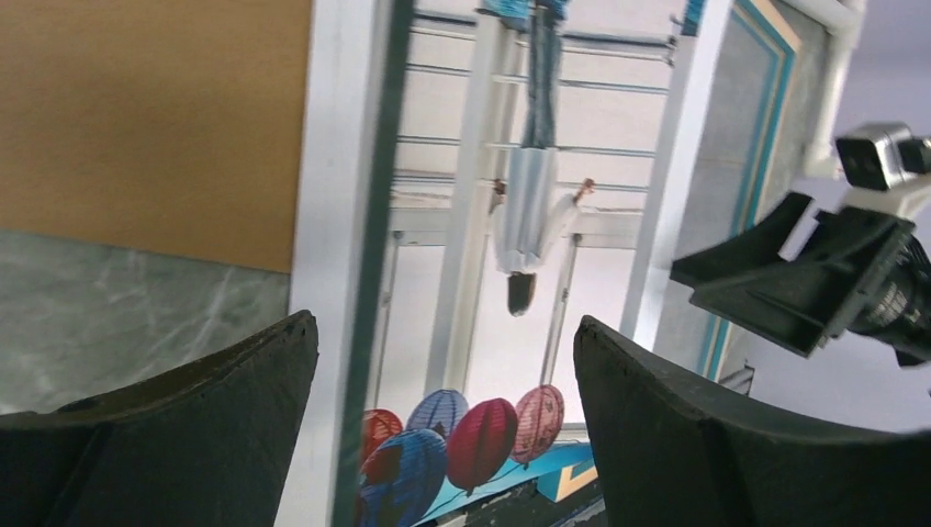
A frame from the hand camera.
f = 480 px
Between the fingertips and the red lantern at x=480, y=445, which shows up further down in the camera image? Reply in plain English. In the camera image, the red lantern at x=480, y=445 appears further down.
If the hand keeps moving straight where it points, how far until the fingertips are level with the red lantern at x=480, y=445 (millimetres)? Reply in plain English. The approach depth from the fingertips to the red lantern at x=480, y=445 is about 26 millimetres.
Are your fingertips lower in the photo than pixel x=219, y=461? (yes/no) No.
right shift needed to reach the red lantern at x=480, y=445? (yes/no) Yes
